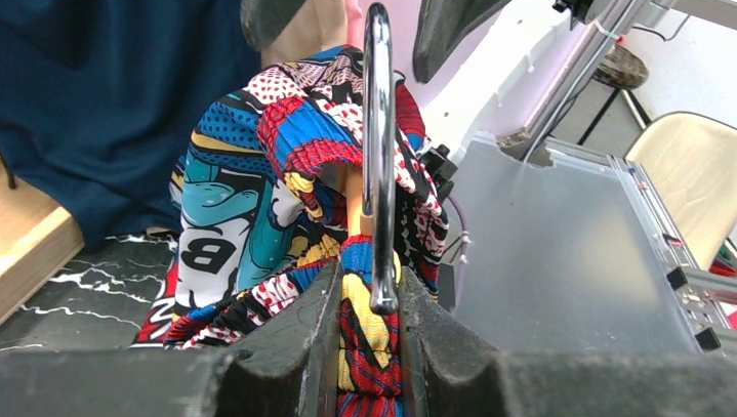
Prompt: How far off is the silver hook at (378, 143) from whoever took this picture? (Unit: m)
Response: 0.121 meters.

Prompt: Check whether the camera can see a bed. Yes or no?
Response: No.

